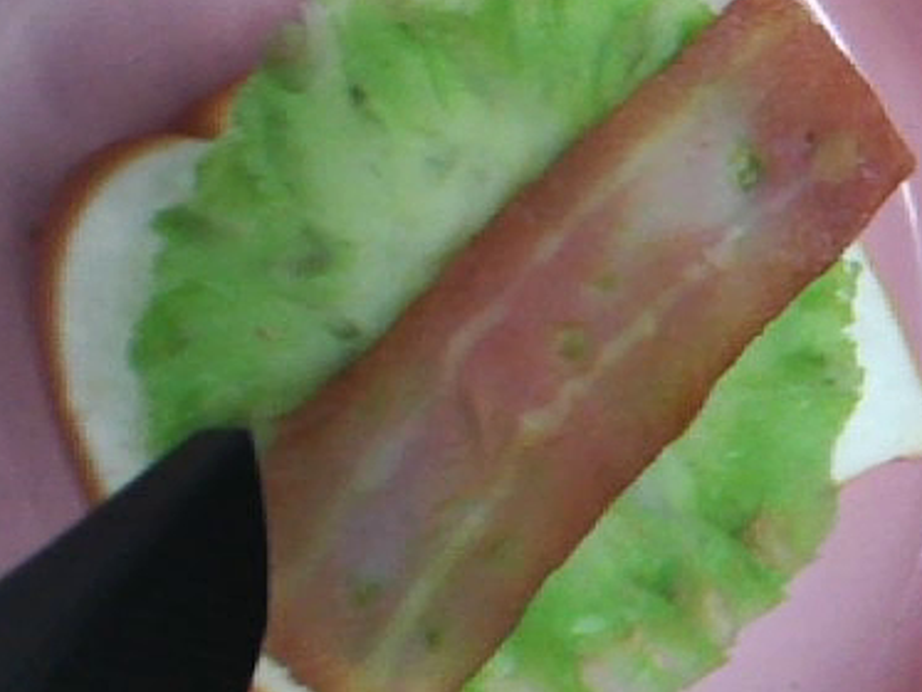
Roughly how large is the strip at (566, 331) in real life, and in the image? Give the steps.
Actual span ~ 12.4 cm
Endpoints: (281, 661), (825, 33)
Span in the image = sqrt((825 - 281)**2 + (661 - 33)**2) = 831 px
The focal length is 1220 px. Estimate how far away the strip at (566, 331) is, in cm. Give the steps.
Depth = focal length * actual span / span in the image = 1220 * 12.4 / 831 = 18.2 cm
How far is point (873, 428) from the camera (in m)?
0.214
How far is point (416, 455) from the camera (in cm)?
16.8
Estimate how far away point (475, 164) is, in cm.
18.1
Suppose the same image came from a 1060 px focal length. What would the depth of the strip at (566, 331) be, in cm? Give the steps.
Depth = focal length * actual span / span in the image = 1060 * 12.4 / 831 = 15.8 cm
